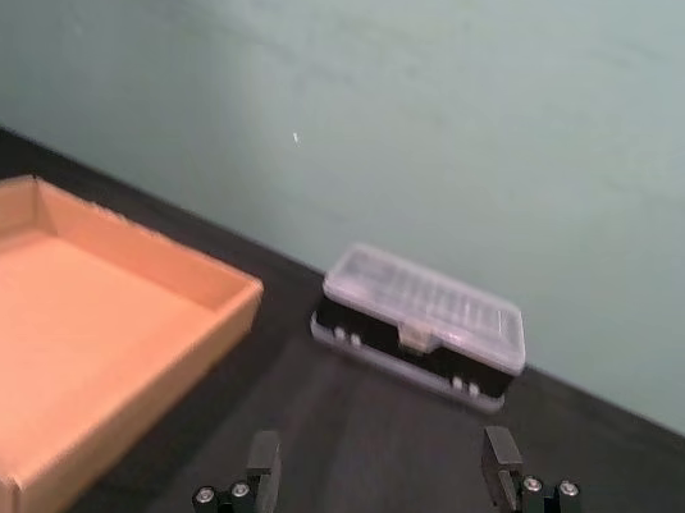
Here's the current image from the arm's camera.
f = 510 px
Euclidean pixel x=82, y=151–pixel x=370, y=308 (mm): 718
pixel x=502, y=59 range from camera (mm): 606
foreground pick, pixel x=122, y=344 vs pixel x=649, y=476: pixel x=122, y=344
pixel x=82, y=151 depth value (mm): 865
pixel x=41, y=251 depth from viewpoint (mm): 371
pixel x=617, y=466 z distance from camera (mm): 366
